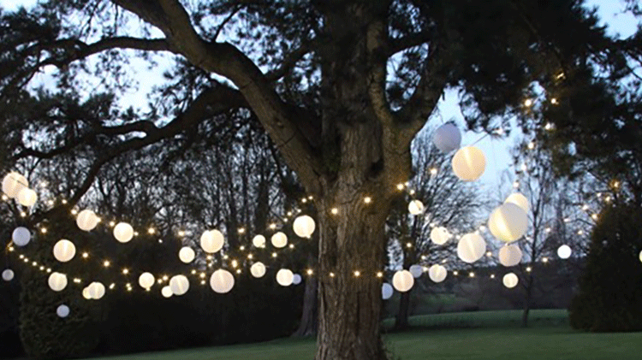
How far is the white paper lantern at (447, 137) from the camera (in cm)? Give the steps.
Edges: (447, 122), (447, 153)
True span ≈ 31.9 cm
Span in pixels = 153 − 122 = 31 px
Focal length ≈ 890 px
Distance = focal length × true span ÷ span in pixels = 890 × 31.9 ÷ 31 = 915.8 cm
